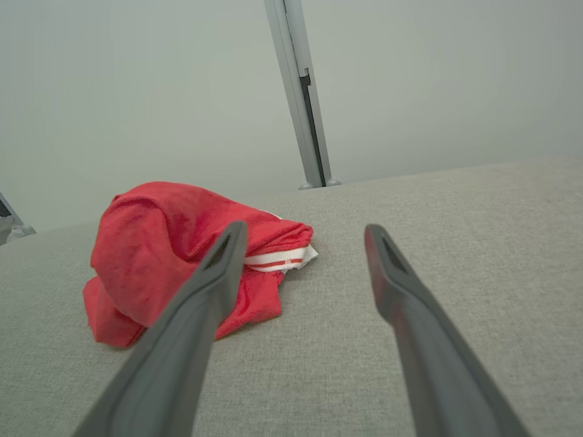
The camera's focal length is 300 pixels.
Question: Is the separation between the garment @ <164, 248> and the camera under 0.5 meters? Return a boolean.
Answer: true

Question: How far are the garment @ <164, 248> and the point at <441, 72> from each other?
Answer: 0.601 meters

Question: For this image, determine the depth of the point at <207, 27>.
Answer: 0.589 meters

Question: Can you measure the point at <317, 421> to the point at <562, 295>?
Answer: 0.184 meters

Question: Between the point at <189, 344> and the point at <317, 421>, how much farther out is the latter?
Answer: 0.101 meters

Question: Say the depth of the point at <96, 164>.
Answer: 0.814 meters

